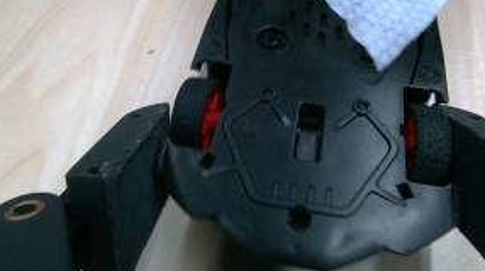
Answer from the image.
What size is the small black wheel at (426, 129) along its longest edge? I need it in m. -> 0.017 meters end to end.
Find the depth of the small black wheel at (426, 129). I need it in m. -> The small black wheel at (426, 129) sits about 0.080 meters away.
